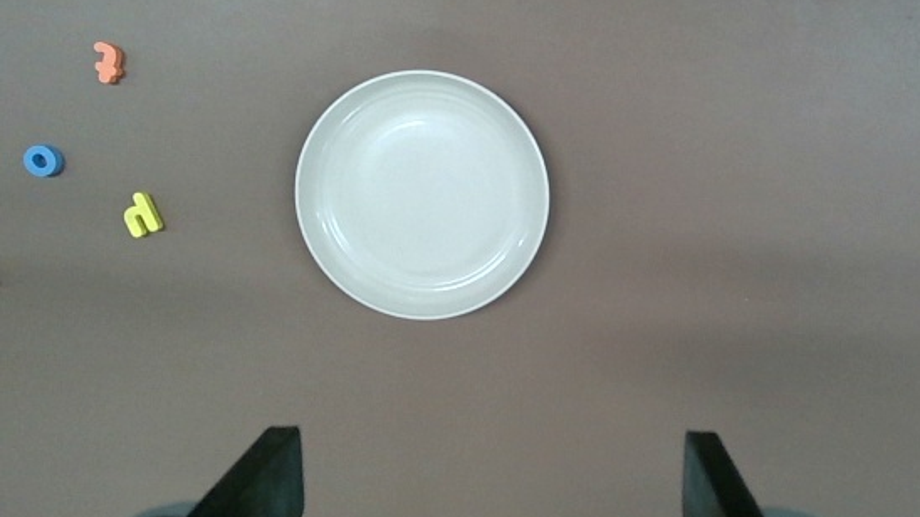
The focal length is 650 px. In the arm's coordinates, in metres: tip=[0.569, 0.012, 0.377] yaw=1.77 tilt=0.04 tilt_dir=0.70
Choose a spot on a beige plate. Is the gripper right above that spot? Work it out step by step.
Beige plate: pixel (422, 192)
Spot straight below the gripper: (514, 214)
Error right in the picture ≈ -0.075 m
Error up in the picture ≈ 0.019 m
Picture right, in the arm's axes = (cos(yaw), sin(yaw)) = (cos(1.77), sin(1.77)) = (-0.198, 0.980)
Picture up, in the arm's axes = (-sin(yaw), cos(yaw)) = (-0.980, -0.198)
Move = error right × picture right + error up × picture up = -0.075 × (-0.198, 0.980) + 0.019 × (-0.980, -0.198) = (-0.004, -0.077) m
Goal = tip + move = (0.569, 0.012) + (-0.004, -0.077) = (0.565, -0.065) m
Length of the move = √((-0.004)² + (-0.077)²) = 0.077 m
Lined up (within 0.02 m)? 0.077 ≥ 0.02, so no
